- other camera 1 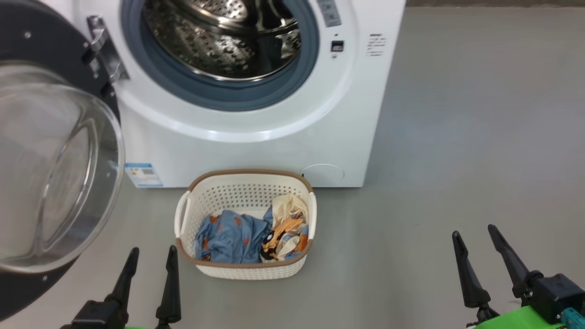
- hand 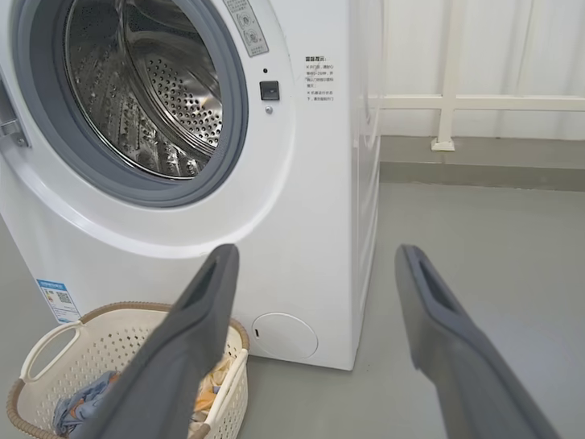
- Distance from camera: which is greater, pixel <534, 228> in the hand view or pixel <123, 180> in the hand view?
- Pixel <534, 228> in the hand view, by depth.
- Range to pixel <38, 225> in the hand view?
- About 63 cm from the camera.
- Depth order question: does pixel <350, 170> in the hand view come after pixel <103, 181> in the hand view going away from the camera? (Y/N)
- N
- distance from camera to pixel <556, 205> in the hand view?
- Its depth is about 103 cm.
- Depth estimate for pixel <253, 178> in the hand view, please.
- Close to 50 cm.
